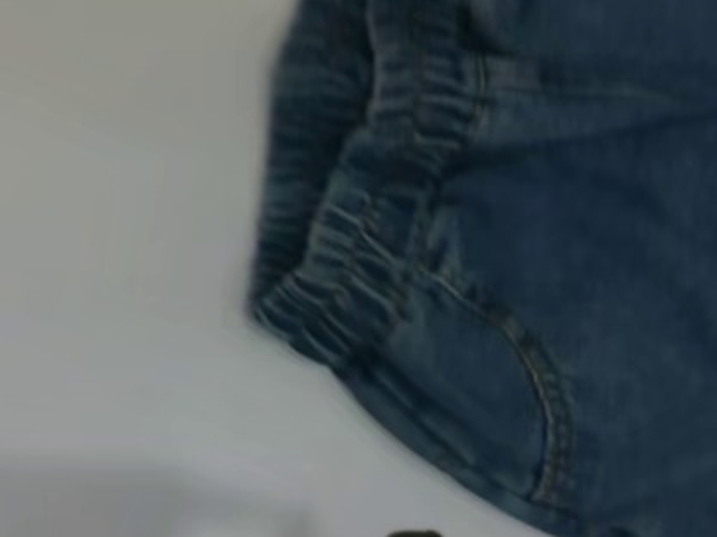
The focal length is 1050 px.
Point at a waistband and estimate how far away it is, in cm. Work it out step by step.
Location: (377, 90)
Edges: (272, 140), (449, 160)
Apparent size = sqrt((449 - 272)**2 + (160 - 140)**2) = 178 px
Real size ~ 6.7 cm
Depth = focal length * real size / apparent size = 1050 * 6.7 / 178 = 39.5 cm
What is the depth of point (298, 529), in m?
0.385
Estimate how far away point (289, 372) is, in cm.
39.9
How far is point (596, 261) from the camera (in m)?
0.409
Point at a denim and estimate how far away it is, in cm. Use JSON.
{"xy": [557, 220], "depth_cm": 40.5}
